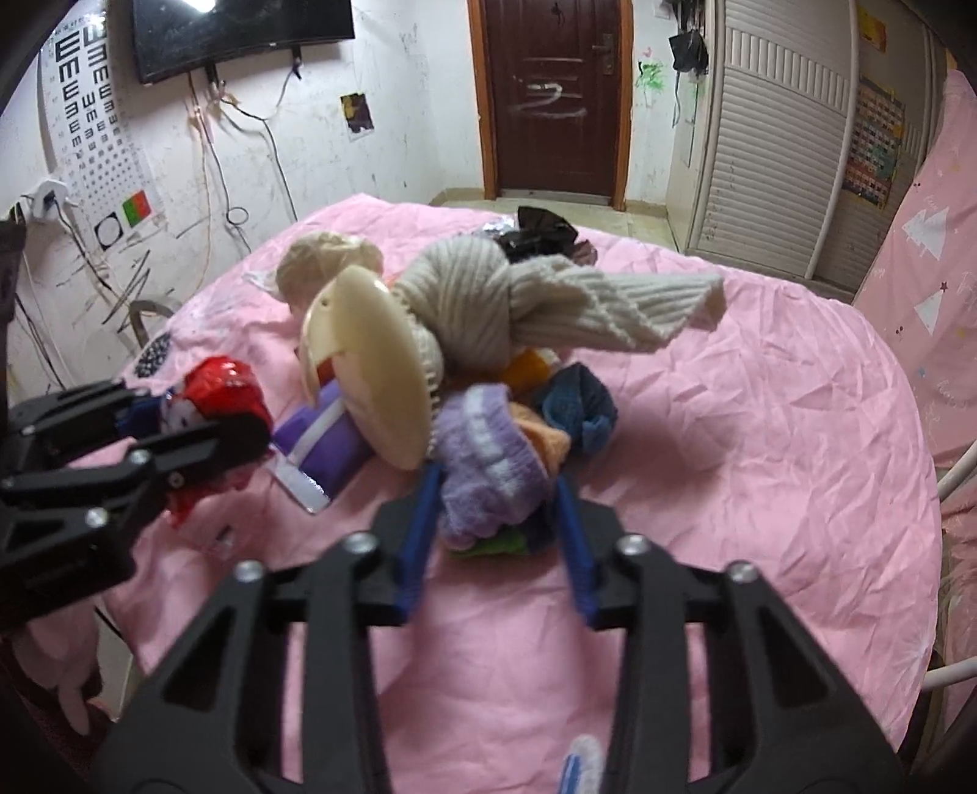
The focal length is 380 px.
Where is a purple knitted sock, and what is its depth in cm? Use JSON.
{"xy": [496, 480], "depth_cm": 10.5}
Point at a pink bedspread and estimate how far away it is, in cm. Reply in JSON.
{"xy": [768, 439], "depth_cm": 14.1}
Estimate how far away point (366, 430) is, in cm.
13.4
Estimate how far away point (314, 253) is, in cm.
15.3
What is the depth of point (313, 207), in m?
1.176
